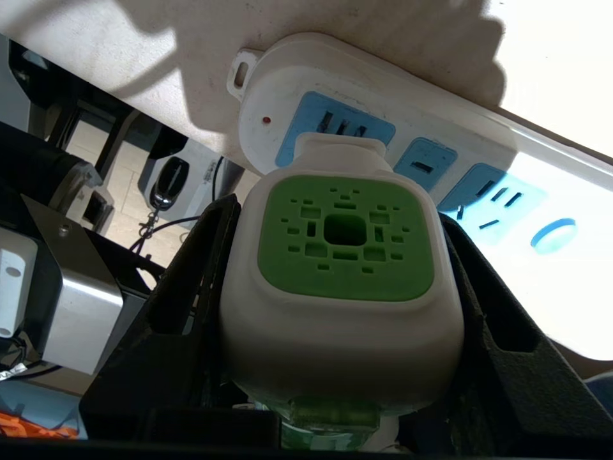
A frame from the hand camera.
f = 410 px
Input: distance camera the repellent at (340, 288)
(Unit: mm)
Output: 81
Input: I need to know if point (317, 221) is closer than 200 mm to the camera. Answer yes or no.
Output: Yes
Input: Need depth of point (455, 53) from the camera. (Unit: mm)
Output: 157
